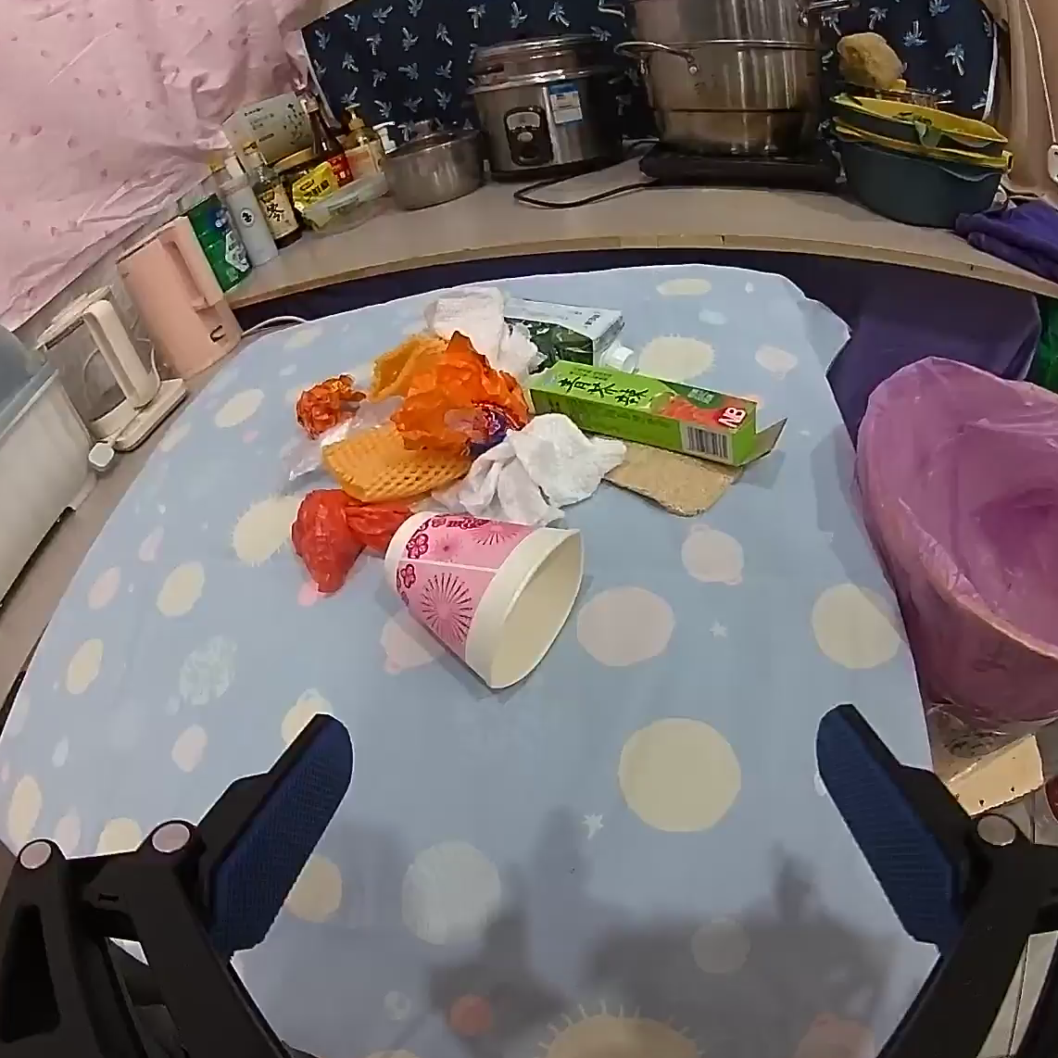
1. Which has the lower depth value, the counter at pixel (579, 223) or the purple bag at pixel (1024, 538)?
the purple bag
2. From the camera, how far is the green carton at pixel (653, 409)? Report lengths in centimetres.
33.4 cm
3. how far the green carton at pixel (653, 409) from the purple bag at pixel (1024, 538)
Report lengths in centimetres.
35.0 cm
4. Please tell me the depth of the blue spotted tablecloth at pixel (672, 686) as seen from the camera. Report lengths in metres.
0.260 m
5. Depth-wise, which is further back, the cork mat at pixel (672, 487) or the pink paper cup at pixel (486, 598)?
the cork mat
